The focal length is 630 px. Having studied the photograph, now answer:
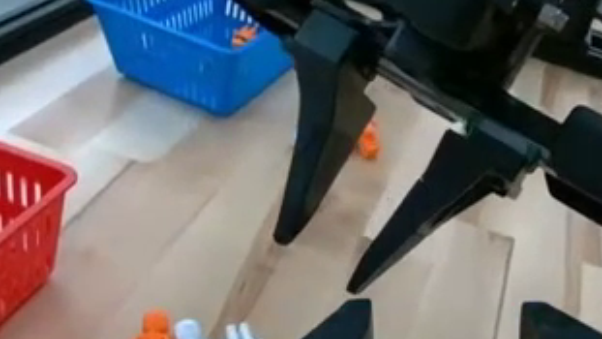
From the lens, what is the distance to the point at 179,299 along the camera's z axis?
0.31 meters

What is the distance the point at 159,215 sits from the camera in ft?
1.17

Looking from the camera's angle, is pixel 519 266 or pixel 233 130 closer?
pixel 519 266

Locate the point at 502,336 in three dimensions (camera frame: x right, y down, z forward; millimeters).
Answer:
(105, 86, 310)

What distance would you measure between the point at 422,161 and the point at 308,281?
14.3 centimetres

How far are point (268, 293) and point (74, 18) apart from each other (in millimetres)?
303

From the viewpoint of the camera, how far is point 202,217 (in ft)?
1.18

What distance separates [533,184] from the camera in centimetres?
42.2

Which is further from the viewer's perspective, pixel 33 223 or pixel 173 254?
pixel 173 254

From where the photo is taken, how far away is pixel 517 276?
34.7 centimetres

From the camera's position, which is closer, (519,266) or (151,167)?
(519,266)

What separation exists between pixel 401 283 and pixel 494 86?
0.14 meters

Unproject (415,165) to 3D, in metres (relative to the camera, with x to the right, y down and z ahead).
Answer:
(0.078, -0.003, 0.423)

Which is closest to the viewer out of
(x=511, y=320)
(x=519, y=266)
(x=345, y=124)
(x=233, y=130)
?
(x=345, y=124)

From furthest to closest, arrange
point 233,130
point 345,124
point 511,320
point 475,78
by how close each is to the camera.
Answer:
point 233,130, point 511,320, point 345,124, point 475,78

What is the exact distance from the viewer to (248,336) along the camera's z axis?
287 mm

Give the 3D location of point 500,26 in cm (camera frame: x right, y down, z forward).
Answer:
(6.1, -4.4, 19.0)

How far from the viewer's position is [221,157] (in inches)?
15.99

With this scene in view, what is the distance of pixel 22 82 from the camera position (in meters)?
0.45

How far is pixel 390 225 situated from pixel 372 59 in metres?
0.07

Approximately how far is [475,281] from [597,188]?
156 mm

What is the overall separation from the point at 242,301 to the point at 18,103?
212 mm

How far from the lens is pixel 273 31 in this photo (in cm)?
28.7
